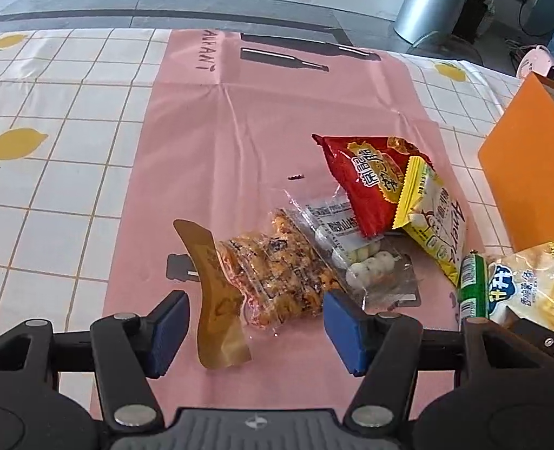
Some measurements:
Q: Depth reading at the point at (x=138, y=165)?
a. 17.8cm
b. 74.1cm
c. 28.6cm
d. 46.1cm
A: c
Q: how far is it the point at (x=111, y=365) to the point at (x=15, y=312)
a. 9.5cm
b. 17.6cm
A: b
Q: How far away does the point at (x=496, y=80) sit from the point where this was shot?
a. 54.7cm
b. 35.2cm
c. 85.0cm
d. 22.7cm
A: a
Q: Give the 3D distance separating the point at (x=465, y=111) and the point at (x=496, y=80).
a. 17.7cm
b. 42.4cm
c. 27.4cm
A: a
